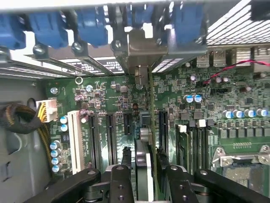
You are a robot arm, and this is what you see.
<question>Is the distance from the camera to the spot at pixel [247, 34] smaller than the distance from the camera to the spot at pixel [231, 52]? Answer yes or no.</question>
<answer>yes</answer>
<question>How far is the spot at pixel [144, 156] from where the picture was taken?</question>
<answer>12.3 cm.</answer>
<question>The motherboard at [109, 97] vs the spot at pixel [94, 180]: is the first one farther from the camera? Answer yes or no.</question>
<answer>yes</answer>
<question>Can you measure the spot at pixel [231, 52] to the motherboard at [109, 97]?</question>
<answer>roughly 13.9 cm</answer>
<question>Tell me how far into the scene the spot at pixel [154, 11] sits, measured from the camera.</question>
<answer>7.2 cm.</answer>
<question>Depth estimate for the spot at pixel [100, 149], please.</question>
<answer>Looks like 19.8 cm.</answer>
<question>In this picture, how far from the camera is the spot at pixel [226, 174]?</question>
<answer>The depth is 19.9 cm.</answer>
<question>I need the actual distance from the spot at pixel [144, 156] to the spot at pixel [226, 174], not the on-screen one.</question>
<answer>Straight line: 13.7 cm.</answer>
